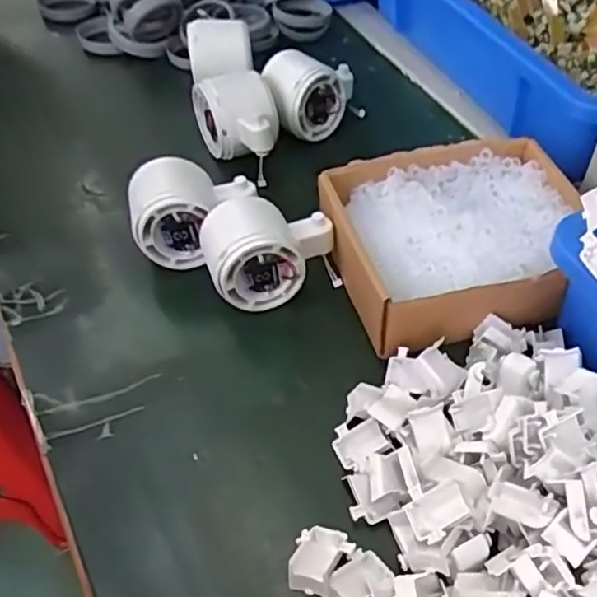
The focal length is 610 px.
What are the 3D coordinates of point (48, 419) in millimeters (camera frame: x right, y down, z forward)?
(-139, 71, 360)

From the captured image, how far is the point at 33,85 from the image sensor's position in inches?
27.23

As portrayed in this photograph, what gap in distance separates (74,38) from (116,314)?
358 millimetres

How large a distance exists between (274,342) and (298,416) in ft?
0.21

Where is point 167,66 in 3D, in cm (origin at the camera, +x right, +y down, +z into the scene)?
(-11.9, -21.3, 66.2)

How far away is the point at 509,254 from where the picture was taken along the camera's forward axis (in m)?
0.40

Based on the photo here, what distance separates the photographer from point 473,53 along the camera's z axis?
58.8 centimetres

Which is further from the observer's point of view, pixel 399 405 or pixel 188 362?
pixel 188 362

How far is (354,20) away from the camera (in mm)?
725

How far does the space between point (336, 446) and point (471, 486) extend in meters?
0.08

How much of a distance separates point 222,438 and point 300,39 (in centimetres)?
47.4

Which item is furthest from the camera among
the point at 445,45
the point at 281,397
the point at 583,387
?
the point at 445,45

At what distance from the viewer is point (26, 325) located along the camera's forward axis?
419mm

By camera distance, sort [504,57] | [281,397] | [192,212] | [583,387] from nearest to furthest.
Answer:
[583,387]
[281,397]
[192,212]
[504,57]

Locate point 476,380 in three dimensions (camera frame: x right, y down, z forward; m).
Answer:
(0.105, 0.049, 0.347)

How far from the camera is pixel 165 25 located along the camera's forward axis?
66.0cm

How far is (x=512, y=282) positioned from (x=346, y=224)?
4.72 inches

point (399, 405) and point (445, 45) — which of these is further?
point (445, 45)

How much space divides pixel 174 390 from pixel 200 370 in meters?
0.02

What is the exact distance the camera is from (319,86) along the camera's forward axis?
53.9 cm

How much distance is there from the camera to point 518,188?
1.472ft

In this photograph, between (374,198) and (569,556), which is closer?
(569,556)

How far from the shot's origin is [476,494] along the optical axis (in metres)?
0.29
